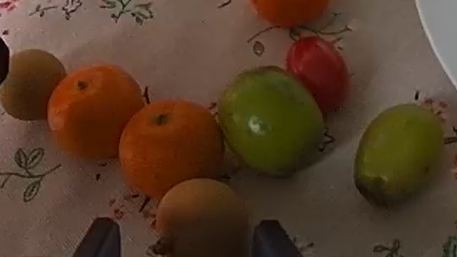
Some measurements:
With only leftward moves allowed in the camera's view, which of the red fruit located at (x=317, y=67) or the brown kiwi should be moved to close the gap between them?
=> The red fruit.
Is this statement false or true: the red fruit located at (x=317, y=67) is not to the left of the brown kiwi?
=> True.
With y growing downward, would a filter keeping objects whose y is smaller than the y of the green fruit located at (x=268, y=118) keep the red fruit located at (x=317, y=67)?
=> Yes.
